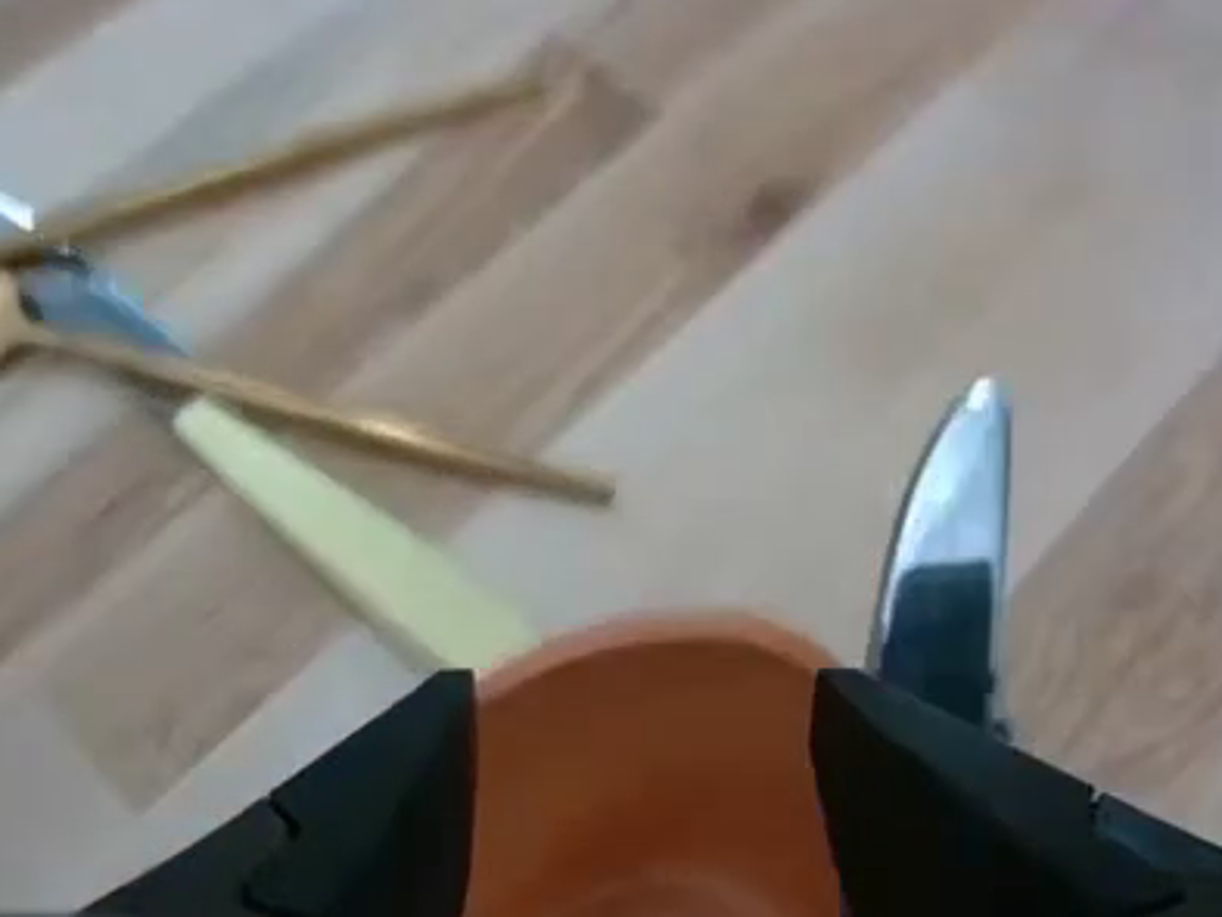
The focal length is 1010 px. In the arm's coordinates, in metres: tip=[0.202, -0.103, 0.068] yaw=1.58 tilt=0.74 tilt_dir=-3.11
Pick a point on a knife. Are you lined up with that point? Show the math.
Knife: pixel (399, 579)
Where the gripper would land if lowered straight down: (624, 789)
Gap right in the image ≈ -0.041 m
Gap up in the image ≈ 0.043 m
Image right, in the arm's axes = (cos(yaw), sin(yaw)) = (cos(1.58), sin(1.58)) = (-0.009, 1.000)
Image up, in the arm's axes = (-sin(yaw), cos(yaw)) = (-1.000, -0.009)
Move = gap right * image right + gap up * image up = -0.041 * (-0.009, 1.000) + 0.043 * (-1.000, -0.009) = (-0.043, -0.041) m
New position = tip + move = (0.202, -0.103) + (-0.043, -0.041) = (0.159, -0.144) m
Distance to move = sqrt((-0.043)^2 + (-0.041)^2) = 0.059 m
Lined up (within 0.02 m)? 0.059 >= 0.02, so no
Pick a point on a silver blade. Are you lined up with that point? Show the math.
Silver blade: pixel (76, 296)
Where the gripper would land if lowered straight down: (624, 789)
Gap right in the image ≈ -0.120 m
Gap up in the image ≈ 0.115 m
Image right, in the arm's axes = (cos(yaw), sin(yaw)) = (cos(1.58), sin(1.58)) = (-0.009, 1.000)
Image up, in the arm's axes = (-sin(yaw), cos(yaw)) = (-1.000, -0.009)
Move = gap right * image right + gap up * image up = -0.120 * (-0.009, 1.000) + 0.115 * (-1.000, -0.009) = (-0.114, -0.121) m
New position = tip + move = (0.202, -0.103) + (-0.114, -0.121) = (0.088, -0.224) m
Distance to move = sqrt((-0.114)^2 + (-0.121)^2) = 0.166 m
Lined up (within 0.02 m)? 0.166 >= 0.02, so no
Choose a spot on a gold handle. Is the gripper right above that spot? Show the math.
Gold handle: pixel (393, 436)
Where the gripper would land if lowered straight down: (624, 789)
Gap right in the image ≈ -0.044 m
Gap up in the image ≈ 0.077 m
Image right, in the arm's axes = (cos(yaw), sin(yaw)) = (cos(1.58), sin(1.58)) = (-0.009, 1.000)
Image up, in the arm's axes = (-sin(yaw), cos(yaw)) = (-1.000, -0.009)
Move = gap right * image right + gap up * image up = -0.044 * (-0.009, 1.000) + 0.077 * (-1.000, -0.009) = (-0.077, -0.045) m
New position = tip + move = (0.202, -0.103) + (-0.077, -0.045) = (0.125, -0.148) m
Distance to move = sqrt((-0.077)^2 + (-0.045)^2) = 0.089 m
Lined up (within 0.02 m)? 0.089 >= 0.02, so no
